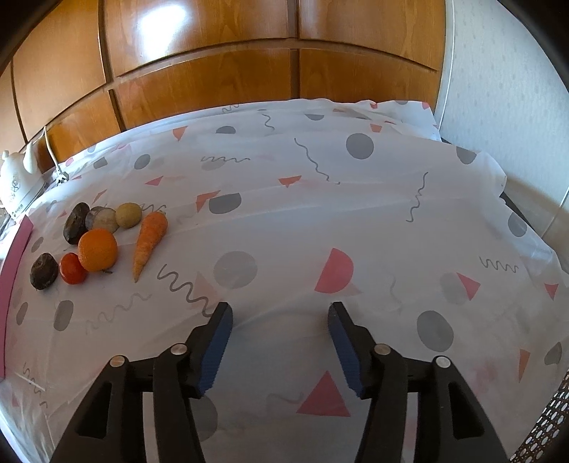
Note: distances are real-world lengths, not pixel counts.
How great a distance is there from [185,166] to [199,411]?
0.874ft

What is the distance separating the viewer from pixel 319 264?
14.6cm

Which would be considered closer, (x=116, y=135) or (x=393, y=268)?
(x=393, y=268)

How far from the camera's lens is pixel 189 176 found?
234mm

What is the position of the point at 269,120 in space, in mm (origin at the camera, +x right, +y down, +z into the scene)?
(-15, -186, 281)

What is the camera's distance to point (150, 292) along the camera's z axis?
0.438 ft

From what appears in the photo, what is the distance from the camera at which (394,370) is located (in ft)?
0.198

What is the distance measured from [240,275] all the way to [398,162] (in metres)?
0.201

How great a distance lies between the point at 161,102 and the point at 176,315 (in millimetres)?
436

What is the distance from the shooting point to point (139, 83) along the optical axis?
0.921ft

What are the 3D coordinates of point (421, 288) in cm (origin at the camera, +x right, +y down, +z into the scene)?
(10.0, 2.8, 12.8)

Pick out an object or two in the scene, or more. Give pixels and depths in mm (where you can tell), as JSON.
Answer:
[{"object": "patterned tablecloth", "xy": [284, 199], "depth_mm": 192}, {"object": "carrot", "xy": [149, 242], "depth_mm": 153}, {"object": "small red tomato", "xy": [72, 268]}]

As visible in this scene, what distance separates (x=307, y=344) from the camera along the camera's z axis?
10.9cm

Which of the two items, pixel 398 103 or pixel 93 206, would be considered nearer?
pixel 93 206

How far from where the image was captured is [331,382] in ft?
0.310

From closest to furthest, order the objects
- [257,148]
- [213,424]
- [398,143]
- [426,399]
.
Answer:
[426,399] < [213,424] < [398,143] < [257,148]

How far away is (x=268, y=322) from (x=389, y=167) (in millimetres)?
201

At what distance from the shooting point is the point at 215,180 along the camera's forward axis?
0.222 metres
